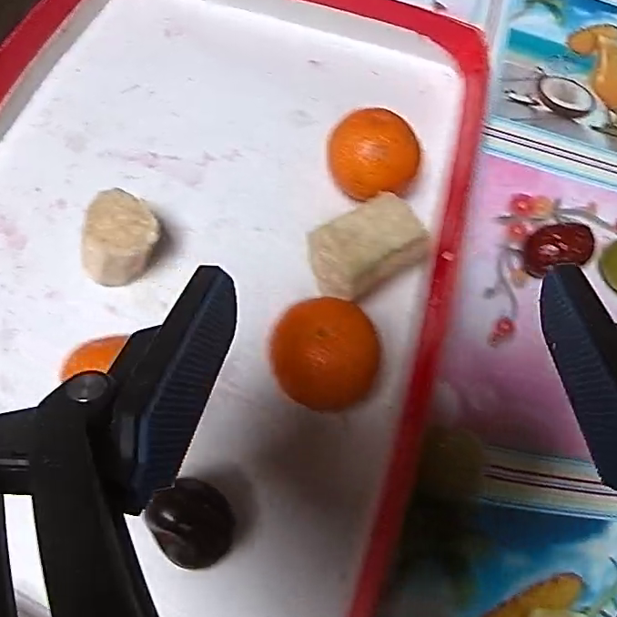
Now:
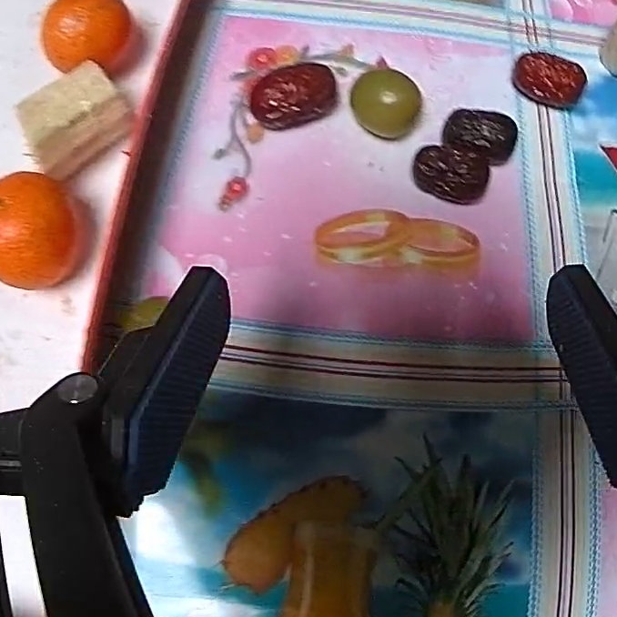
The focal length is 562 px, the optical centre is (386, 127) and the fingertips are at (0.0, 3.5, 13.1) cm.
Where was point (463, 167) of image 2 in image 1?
out of view
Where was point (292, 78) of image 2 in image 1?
[565, 237]
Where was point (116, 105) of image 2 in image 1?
[421, 244]
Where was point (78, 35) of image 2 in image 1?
[380, 163]
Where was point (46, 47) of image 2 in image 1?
[337, 166]
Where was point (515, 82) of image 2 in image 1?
out of view
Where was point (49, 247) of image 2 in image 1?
[360, 377]
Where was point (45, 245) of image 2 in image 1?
[357, 375]
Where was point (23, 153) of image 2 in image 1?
[304, 268]
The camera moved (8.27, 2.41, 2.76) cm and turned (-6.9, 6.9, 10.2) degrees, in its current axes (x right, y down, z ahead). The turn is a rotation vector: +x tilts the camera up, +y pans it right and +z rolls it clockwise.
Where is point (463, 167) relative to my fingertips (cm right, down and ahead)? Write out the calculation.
Same point in image 1: out of view, so can't triangulate
Depth by eye ≈ 18.6 cm
Right of the camera = (x - centre x) × depth / focal length = (463 - 386) × 18.6 / 562 = 2.5 cm
Down from the camera = (y - centre y) × depth / focal length = (167 - 127) × 18.6 / 562 = 1.3 cm
From the fingertips = (right, down, depth) - fingertips = (2.5, 1.3, 18.6) - (0.0, 3.5, 13.1) = (2.5, -2.2, 5.5) cm
Is that point where the fingertips would close? no
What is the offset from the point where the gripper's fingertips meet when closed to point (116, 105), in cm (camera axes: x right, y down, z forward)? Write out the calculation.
Same point in image 1: (421, 244)
Lens distortion: too large to triangulate
Depth by eye ≈ 17.0 cm
Right of the camera ≈ -8.9 cm
Down from the camera ≈ -0.8 cm
From the fingertips = (right, down, depth) - fingertips = (-8.9, -0.8, 17.0) - (0.0, 3.5, 13.1) = (-8.9, -4.3, 3.9) cm
Is that point where the fingertips would close? no
